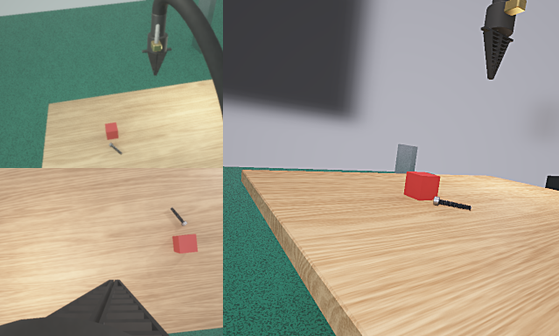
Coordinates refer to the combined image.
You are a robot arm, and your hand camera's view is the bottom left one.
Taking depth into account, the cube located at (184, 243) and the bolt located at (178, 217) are 9.5 cm apart.
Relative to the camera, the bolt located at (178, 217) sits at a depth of 39.9 cm.
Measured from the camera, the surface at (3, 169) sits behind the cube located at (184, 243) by 10.3 cm.
